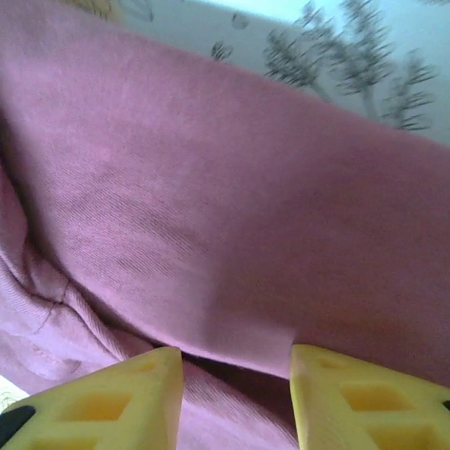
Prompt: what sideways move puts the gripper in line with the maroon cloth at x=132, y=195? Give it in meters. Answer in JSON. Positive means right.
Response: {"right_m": -0.027}

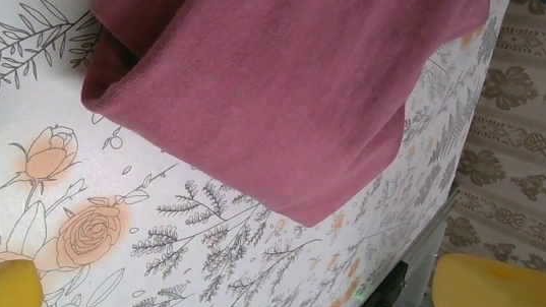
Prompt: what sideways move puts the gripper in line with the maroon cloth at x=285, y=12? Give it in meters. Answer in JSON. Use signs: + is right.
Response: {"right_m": 0.017}

